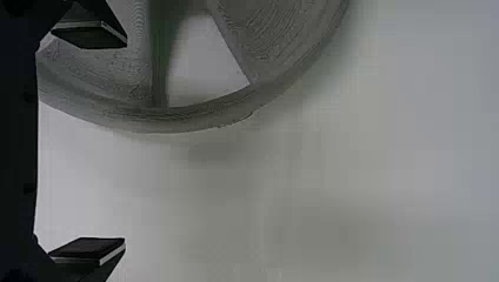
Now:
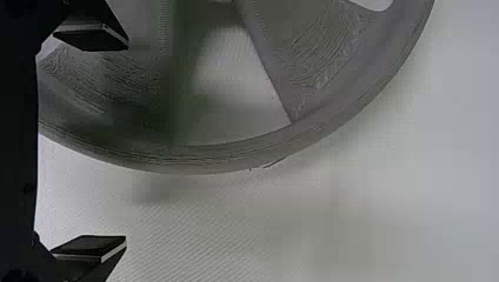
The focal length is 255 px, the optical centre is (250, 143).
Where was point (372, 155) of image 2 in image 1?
[323, 109]
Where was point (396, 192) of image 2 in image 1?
[344, 138]
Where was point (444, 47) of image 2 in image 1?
[379, 16]
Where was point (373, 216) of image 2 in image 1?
[327, 159]
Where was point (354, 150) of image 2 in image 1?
[308, 106]
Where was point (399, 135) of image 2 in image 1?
[345, 91]
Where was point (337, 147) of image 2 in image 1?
[293, 104]
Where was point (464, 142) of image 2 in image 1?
[399, 94]
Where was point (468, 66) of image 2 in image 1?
[400, 31]
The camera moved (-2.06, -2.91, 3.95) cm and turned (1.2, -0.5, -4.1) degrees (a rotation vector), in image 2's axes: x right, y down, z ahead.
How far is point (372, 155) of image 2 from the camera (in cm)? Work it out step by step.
Same point in image 1: (323, 109)
Lens distortion: small
Without the rotation = (323, 109) rotated by (-1.2, 0.5, 4.1) degrees = (327, 120)
Shift in x = 327 - 372 = -45 px
Pixels from centre = 327 - 250 = 77 px
Depth = (focal length * move right - pixels from centre * move ahead) / shift = (255 * (-2.06) - 77 * 3.95) / (-45) = (-525.3 - 304.15) / (-45) = -829.45 / (-45) = 18.4 cm
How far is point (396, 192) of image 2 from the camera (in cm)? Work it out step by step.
Same point in image 1: (344, 138)
Lens distortion: small
Without the rotation = (344, 138) rotated by (-1.2, 0.5, 4.1) degrees = (346, 150)
Shift in x = 346 - 396 = -50 px
Pixels from centre = 346 - 250 = 96 px
Depth = (focal length * move right - pixels from centre * move ahead) / shift = (255 * (-2.06) - 96 * 3.95) / (-50) = (-525.3 - 379.2) / (-50) = -904.5 / (-50) = 18.1 cm
